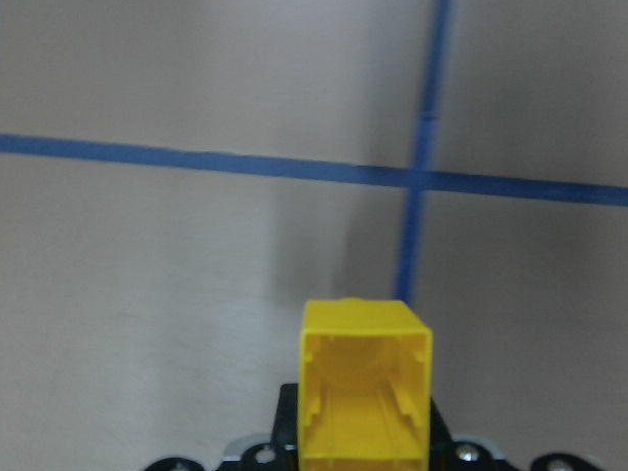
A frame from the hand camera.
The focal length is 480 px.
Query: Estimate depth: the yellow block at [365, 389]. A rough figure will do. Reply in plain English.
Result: Looks like 16 centimeters.
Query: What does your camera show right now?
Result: I see a hollow, yellow, box-like object at the bottom of the view with dark parts on either side of it, in front of a pale surface crossed by two blue lines.
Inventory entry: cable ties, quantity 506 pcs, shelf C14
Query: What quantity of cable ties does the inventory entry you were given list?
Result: The entry lists 506 pcs of cable ties.
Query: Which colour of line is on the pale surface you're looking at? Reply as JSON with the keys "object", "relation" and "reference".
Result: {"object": "blue lines", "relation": "on", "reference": "pale surface"}
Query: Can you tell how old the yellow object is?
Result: No, I can't tell its age from the photo.
